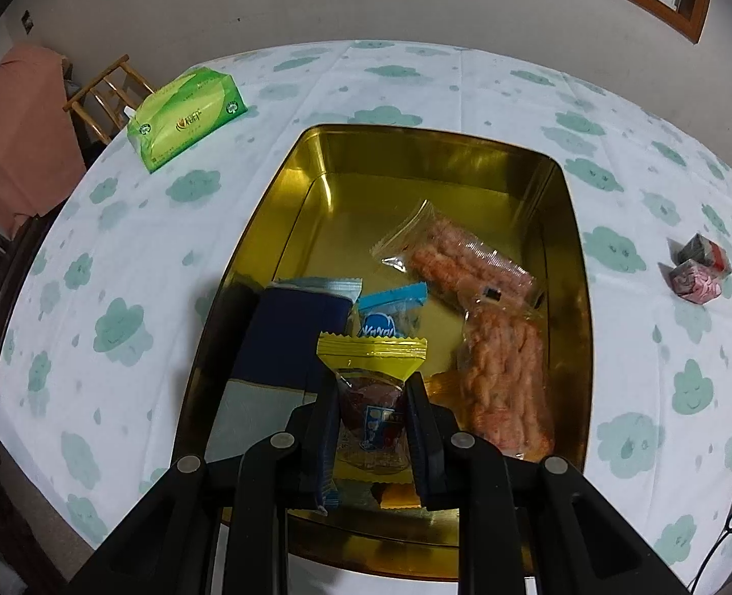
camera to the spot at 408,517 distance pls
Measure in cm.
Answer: 13.2 centimetres
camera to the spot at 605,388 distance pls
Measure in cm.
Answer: 14.9 centimetres
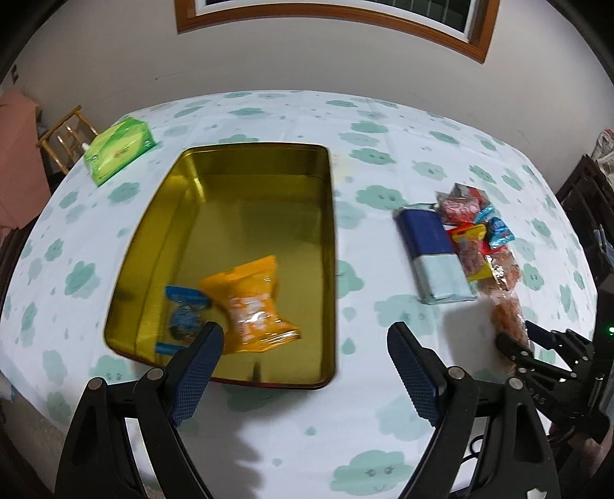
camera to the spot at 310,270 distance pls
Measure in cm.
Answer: 22.0 centimetres
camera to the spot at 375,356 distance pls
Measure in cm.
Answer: 18.0 centimetres
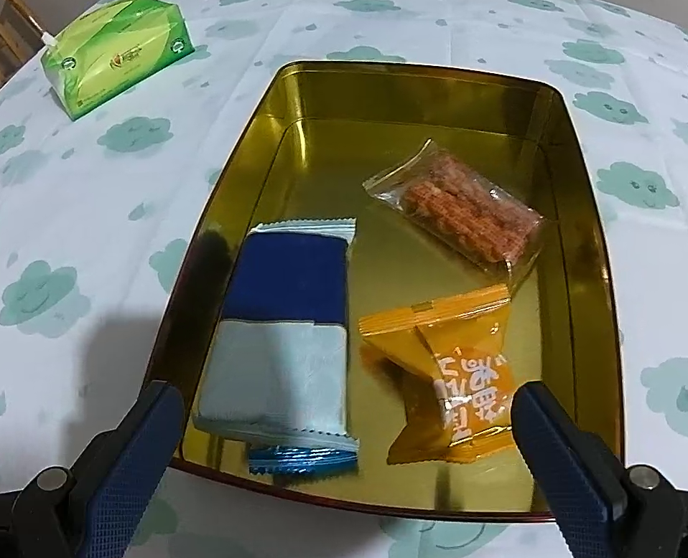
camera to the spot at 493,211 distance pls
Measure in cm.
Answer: 21.9 centimetres
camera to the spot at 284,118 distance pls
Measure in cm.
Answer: 26.7 centimetres
